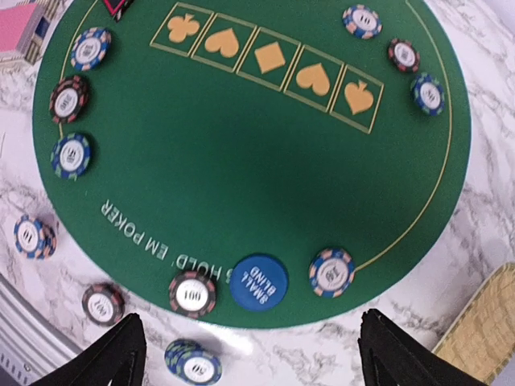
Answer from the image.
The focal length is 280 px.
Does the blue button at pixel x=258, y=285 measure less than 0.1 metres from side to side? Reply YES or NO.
YES.

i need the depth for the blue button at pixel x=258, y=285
About 22.1 centimetres.

